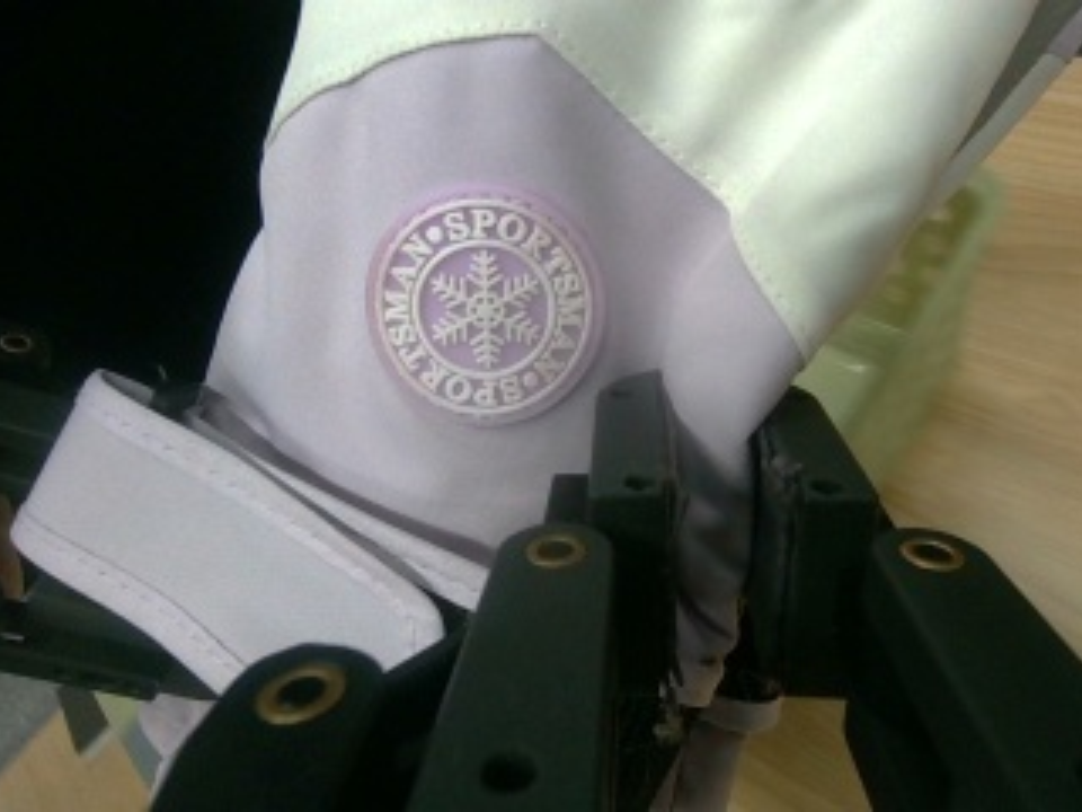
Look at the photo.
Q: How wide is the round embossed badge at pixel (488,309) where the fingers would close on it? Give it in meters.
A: 0.028 m
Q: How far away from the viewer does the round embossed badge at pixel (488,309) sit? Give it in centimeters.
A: 9.2 cm
